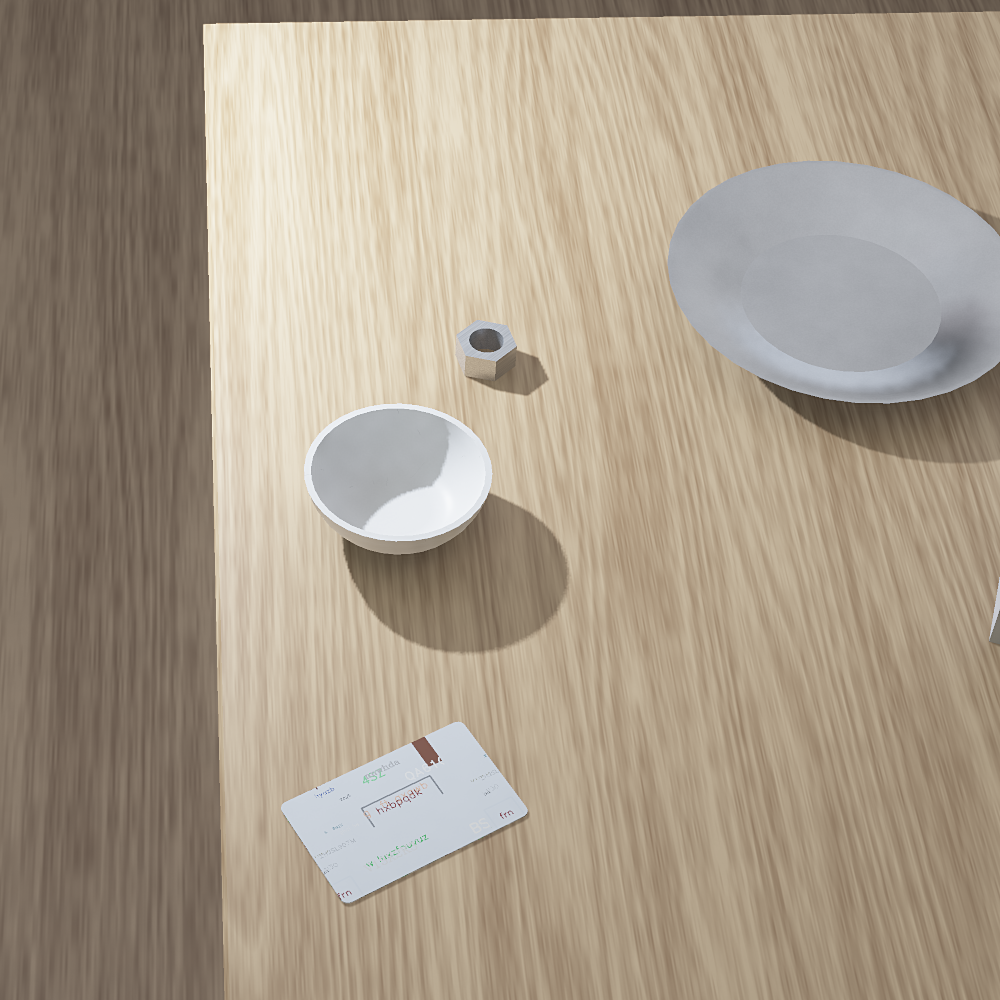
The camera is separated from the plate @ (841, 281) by 113.8 cm.
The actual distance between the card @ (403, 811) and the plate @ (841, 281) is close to 38.7 cm.
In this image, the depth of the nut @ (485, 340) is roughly 109.3 cm.
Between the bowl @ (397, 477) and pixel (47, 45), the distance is 139.8 cm.
